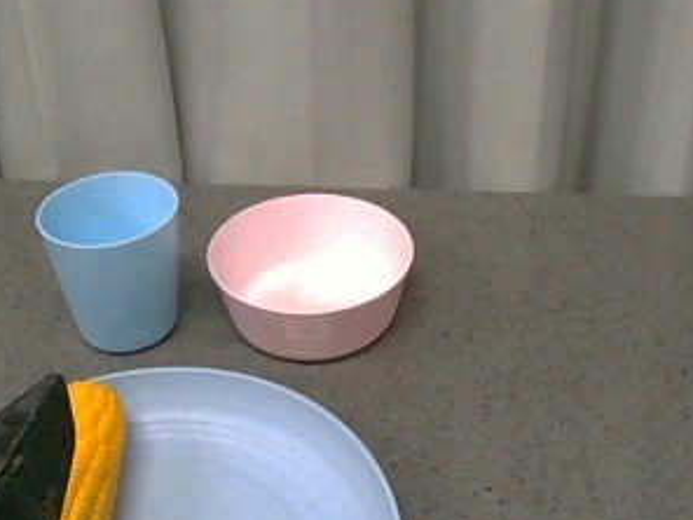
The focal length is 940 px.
gripper aperture needed for the cup near (113, 293), in centimeters? Number only.
6.5
How far back from the lens is the cup near (113, 293), in centimeters? Number only.
50.3
